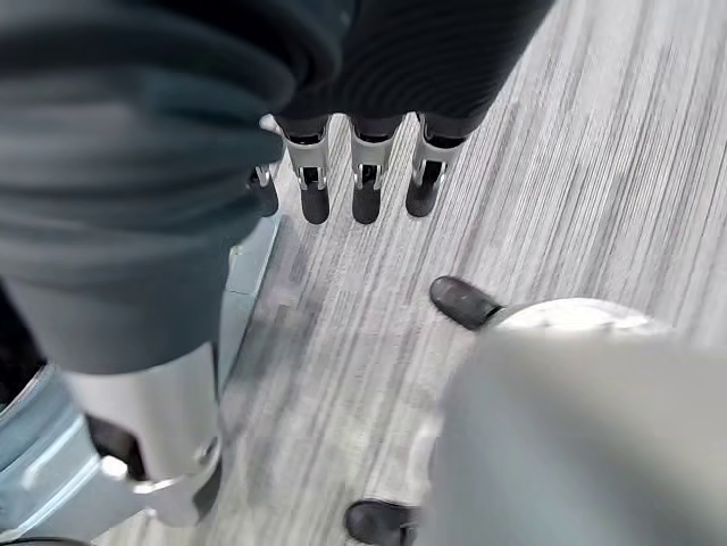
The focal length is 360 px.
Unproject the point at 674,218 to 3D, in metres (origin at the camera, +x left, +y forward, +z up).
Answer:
(-0.471, 0.509, 0.102)

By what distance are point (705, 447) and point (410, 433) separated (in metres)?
0.493

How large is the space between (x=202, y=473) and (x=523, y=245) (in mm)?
582

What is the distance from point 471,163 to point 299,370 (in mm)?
459

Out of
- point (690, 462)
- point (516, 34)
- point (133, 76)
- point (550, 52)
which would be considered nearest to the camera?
point (133, 76)

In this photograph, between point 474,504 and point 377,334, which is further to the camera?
point 377,334

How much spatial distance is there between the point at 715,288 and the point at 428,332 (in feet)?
1.287

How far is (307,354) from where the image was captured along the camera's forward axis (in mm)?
637

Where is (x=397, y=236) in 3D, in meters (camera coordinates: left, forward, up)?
(-0.089, 0.611, 0.093)

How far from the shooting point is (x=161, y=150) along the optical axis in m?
0.044

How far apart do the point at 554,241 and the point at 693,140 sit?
0.236 metres

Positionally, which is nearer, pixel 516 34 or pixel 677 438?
pixel 516 34

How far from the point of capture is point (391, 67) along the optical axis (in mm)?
70

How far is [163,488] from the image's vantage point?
0.232 feet

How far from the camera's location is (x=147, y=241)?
0.159 feet

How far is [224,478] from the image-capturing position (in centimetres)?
66.3

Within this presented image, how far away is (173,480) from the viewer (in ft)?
0.232

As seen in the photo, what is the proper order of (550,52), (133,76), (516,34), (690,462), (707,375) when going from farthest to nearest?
(550,52) → (707,375) → (690,462) → (516,34) → (133,76)

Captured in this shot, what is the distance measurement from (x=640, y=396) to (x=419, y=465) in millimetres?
492

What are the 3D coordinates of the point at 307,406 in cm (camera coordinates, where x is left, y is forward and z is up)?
(6.6, 62.9, -20.3)

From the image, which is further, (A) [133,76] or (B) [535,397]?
(B) [535,397]

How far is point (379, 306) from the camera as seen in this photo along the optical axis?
609 mm

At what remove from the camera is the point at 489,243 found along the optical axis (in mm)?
572
